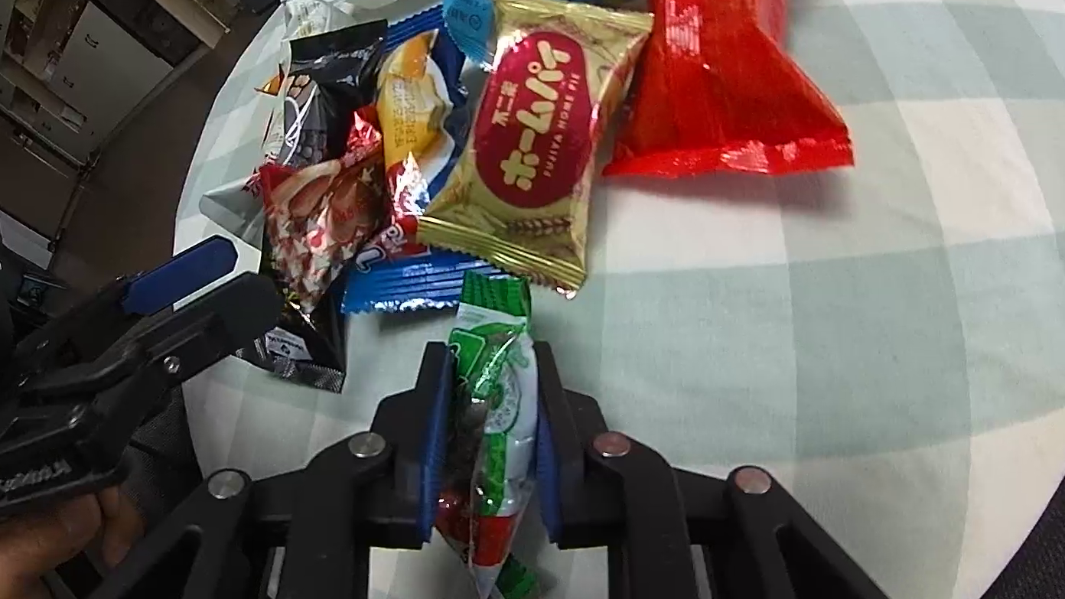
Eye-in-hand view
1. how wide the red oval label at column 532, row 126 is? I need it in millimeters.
32 millimeters, roughly.
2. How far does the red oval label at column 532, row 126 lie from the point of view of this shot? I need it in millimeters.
Around 128 millimeters.
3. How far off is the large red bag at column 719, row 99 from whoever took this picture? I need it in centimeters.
Close to 11.8 centimeters.
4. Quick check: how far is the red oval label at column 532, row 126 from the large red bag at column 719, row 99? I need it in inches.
About 2.2 inches apart.
